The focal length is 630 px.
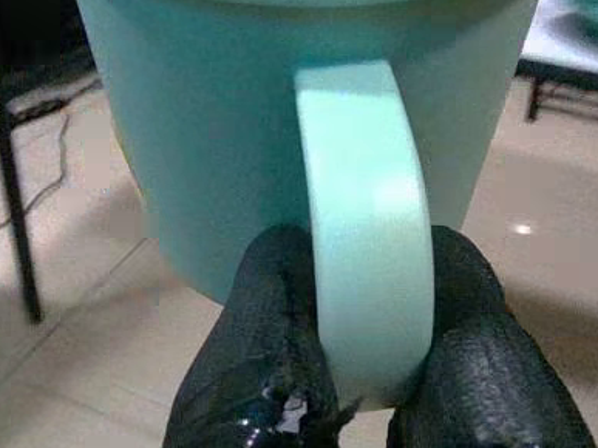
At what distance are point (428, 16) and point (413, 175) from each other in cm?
2.1

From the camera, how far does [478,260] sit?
0.256ft

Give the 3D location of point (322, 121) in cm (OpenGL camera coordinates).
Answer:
(0.3, 1.2, -7.0)

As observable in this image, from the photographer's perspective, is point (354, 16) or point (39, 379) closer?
point (354, 16)

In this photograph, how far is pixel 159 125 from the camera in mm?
97

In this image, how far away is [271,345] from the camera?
64 mm

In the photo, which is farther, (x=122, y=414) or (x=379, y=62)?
(x=122, y=414)

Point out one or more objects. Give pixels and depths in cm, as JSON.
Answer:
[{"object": "mug", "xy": [308, 45], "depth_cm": 7.3}]

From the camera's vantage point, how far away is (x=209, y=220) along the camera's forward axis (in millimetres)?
110

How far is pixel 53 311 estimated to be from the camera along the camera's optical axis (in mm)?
1116

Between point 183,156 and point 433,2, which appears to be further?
point 183,156

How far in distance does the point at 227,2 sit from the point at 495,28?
0.122 ft

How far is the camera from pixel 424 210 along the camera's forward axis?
65mm

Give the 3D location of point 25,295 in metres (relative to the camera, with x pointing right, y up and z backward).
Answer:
(-0.472, -0.124, -1.081)

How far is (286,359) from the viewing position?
0.063 m

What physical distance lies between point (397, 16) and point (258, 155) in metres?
0.029

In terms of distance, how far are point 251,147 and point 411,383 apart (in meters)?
0.041

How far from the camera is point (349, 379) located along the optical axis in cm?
6.6
